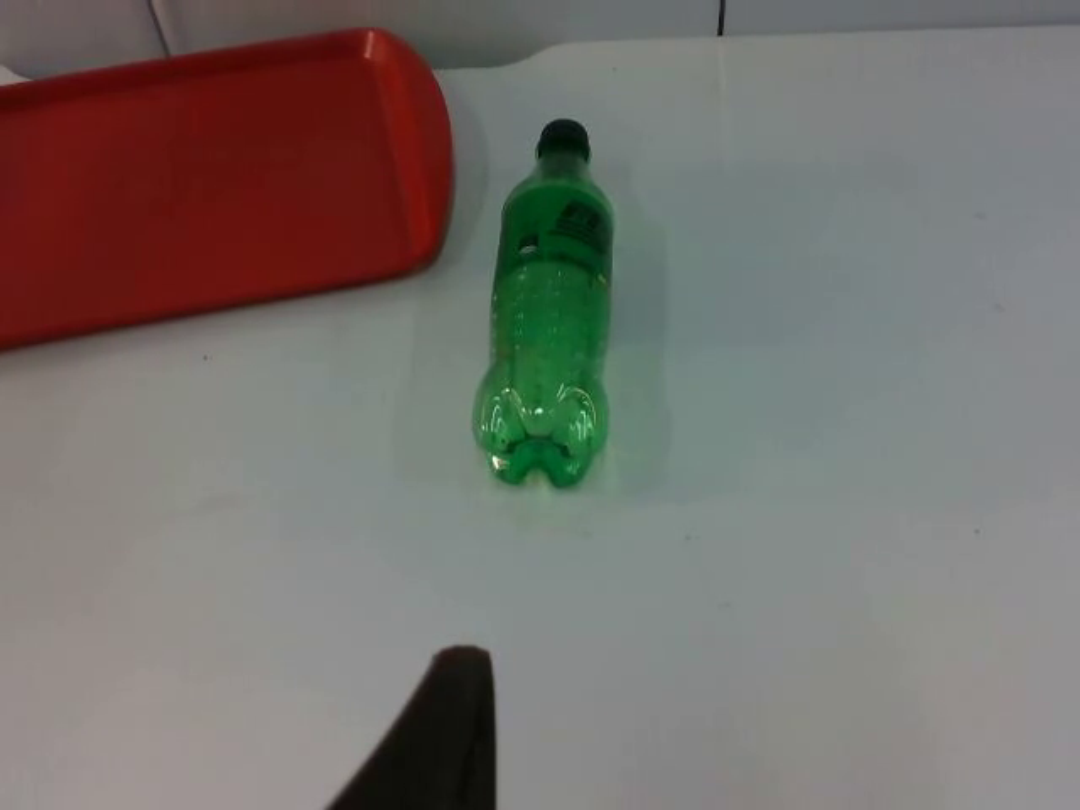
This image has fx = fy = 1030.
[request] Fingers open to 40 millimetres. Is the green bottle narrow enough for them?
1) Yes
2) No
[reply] 2
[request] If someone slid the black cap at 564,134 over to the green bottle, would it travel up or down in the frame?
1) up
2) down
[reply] 2
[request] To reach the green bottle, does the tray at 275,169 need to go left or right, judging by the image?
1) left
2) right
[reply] 2
